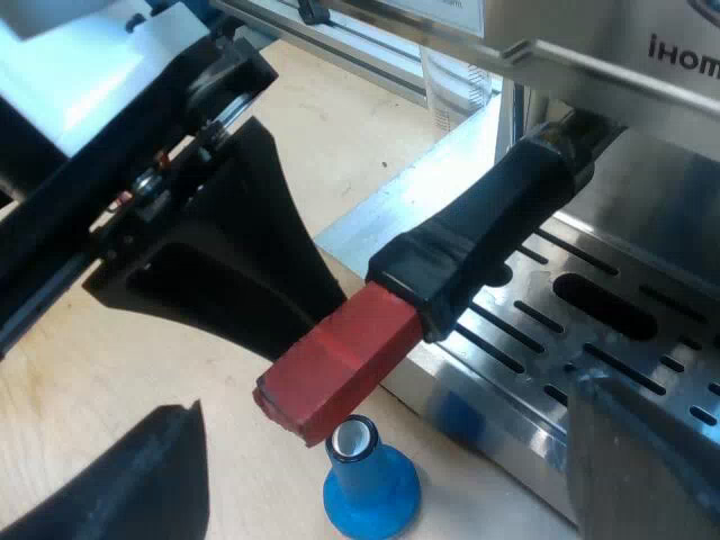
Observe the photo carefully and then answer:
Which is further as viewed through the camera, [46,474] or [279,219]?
[46,474]

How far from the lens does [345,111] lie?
58.9cm

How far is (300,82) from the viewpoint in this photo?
0.628m

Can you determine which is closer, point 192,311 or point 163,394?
point 192,311

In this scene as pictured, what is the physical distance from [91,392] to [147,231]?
30.9cm

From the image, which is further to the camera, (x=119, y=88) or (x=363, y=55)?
(x=363, y=55)

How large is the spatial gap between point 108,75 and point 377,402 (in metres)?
0.275

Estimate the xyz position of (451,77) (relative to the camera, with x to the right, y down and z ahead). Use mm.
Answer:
(54, -136, 456)

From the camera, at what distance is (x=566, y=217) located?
390 mm

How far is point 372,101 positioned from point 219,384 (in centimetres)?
29.0

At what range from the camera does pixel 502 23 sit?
19.1 cm

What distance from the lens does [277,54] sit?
66.4cm

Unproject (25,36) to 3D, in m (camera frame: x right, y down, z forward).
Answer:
(-0.077, -0.055, 0.154)

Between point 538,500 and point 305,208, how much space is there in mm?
272

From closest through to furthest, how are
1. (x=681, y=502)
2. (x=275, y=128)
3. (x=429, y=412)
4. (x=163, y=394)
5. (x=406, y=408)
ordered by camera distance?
(x=681, y=502)
(x=429, y=412)
(x=406, y=408)
(x=163, y=394)
(x=275, y=128)

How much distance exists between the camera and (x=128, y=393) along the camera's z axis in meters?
0.435

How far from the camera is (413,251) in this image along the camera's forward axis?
203 millimetres

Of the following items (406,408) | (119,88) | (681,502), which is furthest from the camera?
(406,408)

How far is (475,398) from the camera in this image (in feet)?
1.093

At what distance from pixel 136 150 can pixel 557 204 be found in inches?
5.21

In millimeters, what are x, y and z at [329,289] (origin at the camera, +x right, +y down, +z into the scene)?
(-12, 2, 198)

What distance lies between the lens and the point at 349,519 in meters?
0.344

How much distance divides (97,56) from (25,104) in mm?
20
